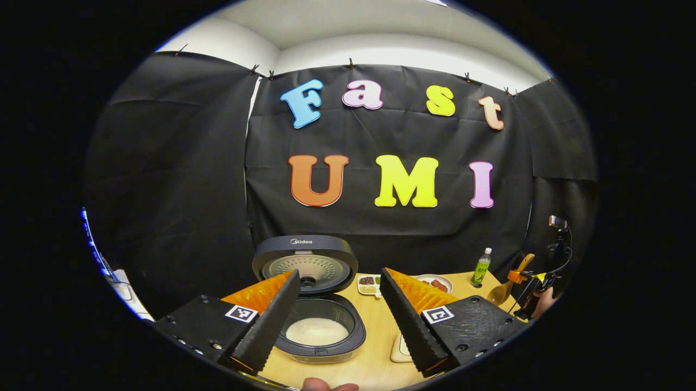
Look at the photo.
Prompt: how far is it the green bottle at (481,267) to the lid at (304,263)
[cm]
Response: Roughly 69 centimeters in a straight line.

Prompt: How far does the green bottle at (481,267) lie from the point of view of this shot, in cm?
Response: 50 centimeters, roughly.

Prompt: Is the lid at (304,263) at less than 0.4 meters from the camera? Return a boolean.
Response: True

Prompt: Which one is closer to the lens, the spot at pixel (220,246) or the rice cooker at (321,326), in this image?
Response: The rice cooker at (321,326) sits closer.

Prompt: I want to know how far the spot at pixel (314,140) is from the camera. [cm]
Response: The spot at pixel (314,140) sits about 85 centimeters away.

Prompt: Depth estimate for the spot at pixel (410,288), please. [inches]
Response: Roughly 4 inches from the viewpoint.

